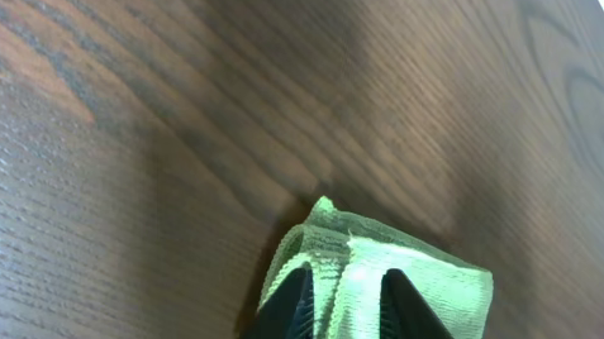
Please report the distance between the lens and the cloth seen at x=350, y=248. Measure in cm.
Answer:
roughly 17.8 centimetres
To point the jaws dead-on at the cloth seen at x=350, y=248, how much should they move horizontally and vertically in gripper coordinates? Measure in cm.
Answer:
0.3 centimetres right; 4.7 centimetres down
